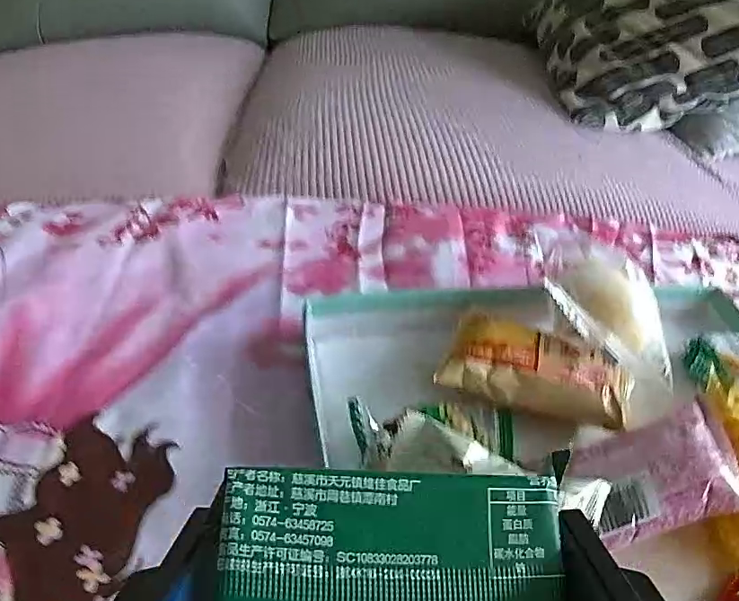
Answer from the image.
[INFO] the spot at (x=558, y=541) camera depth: 3.7 in.
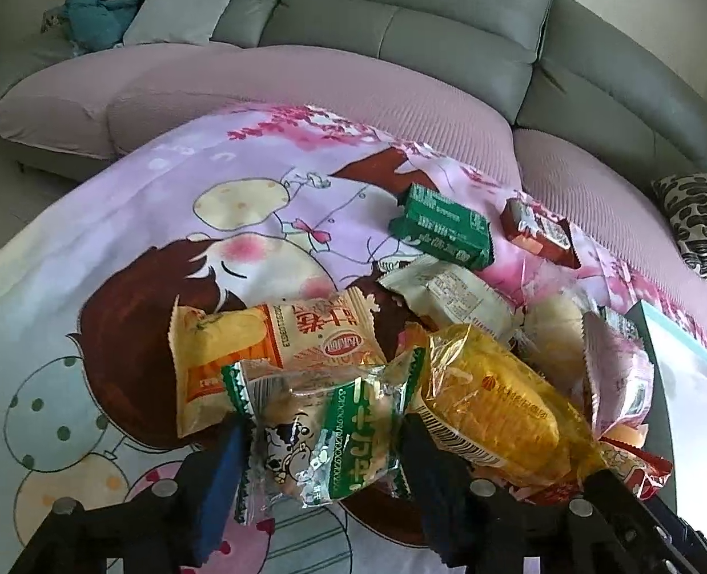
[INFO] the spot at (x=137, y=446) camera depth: 4.6 in.
